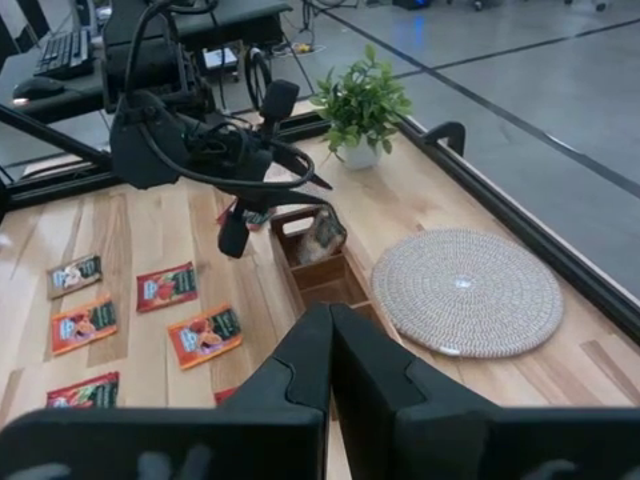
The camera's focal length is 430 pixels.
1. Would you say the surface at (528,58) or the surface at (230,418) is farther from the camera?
surface at (528,58)
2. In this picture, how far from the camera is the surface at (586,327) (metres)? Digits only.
0.447
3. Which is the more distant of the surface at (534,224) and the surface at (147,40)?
surface at (534,224)
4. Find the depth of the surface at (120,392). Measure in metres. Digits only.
0.422
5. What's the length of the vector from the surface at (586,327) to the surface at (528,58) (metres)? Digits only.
3.487
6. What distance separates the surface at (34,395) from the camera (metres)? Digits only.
0.426
